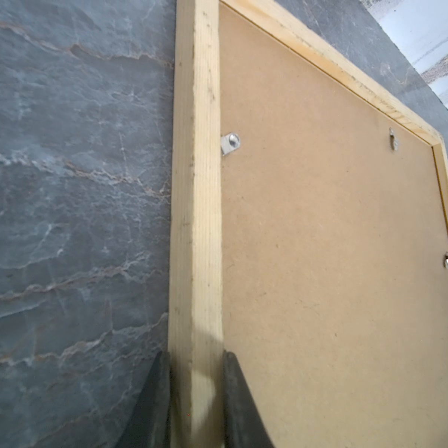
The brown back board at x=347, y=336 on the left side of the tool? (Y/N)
N
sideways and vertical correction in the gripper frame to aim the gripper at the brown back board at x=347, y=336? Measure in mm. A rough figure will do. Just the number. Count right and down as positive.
88, 32
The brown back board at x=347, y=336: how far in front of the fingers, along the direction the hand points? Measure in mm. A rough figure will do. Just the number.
38
